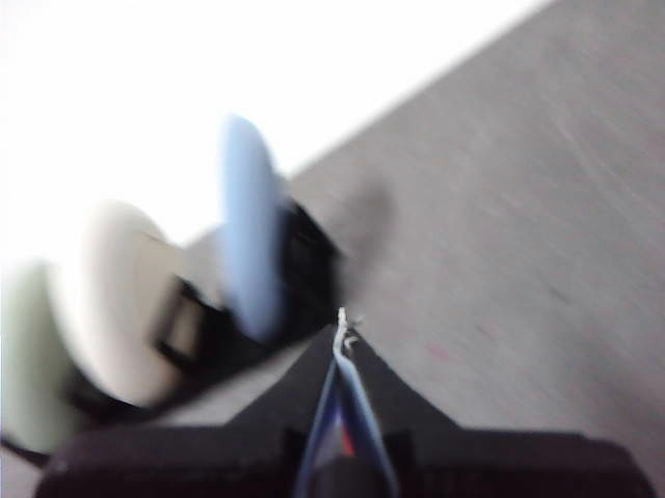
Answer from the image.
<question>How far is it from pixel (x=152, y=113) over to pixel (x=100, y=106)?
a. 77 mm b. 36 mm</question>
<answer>a</answer>
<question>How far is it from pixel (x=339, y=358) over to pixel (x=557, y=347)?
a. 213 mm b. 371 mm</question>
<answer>a</answer>
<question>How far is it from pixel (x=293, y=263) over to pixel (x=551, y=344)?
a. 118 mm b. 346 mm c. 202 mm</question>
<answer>c</answer>
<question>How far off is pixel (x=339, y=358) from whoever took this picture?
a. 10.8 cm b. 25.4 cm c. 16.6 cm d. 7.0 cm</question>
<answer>a</answer>
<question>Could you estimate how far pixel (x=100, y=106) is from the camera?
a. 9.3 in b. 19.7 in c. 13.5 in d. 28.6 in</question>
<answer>d</answer>
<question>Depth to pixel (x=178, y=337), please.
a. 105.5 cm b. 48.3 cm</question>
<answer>b</answer>
